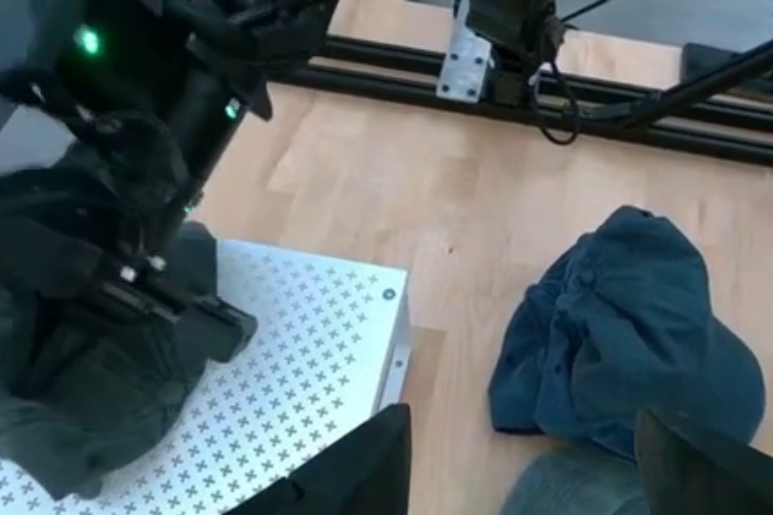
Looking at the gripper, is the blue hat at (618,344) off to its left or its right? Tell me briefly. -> Right, as far as I can tell.
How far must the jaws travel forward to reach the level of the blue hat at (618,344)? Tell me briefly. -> Something like 30 centimetres.
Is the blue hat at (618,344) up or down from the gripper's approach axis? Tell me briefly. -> The gripper should go down.
